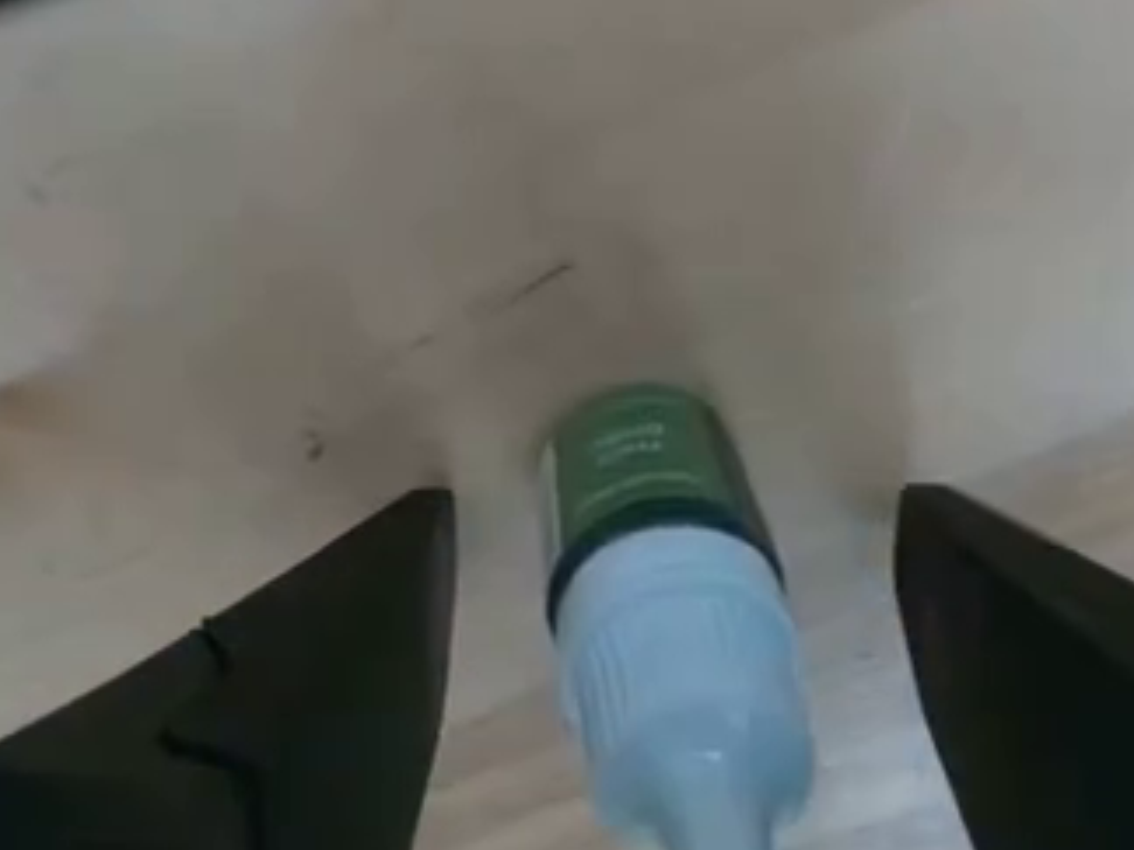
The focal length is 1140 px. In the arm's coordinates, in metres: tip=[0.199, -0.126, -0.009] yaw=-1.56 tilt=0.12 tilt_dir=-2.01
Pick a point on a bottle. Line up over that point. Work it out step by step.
Bottle: pixel (670, 620)
Going straight down, the gripper lands at: (687, 544)
Gap right in the picture ~ -0.007 m
Gap up in the picture ~ 0.014 m, after correcting for the viewing angle (in raw pixels, the point is below the landing spot)
Picture right, in the arm's axes = (cos(yaw), sin(yaw)) = (cos(-1.56), sin(-1.56)) = (0.011, -1.000)
Picture up, in the arm's axes = (-sin(yaw), cos(yaw)) = (1.000, 0.011)
Move = gap right * picture right + gap up * picture up = -0.007 * (0.011, -1.000) + 0.014 * (1.000, 0.011) = (0.014, 0.007) m
Goal = tip + move = (0.199, -0.126) + (0.014, 0.007) = (0.213, -0.119) m
Length of the move = sqrt(0.014**2 + 0.007**2) = 0.016 m
Lined up to begin with (within 0.02 m)? 0.016 < 0.02, so yes
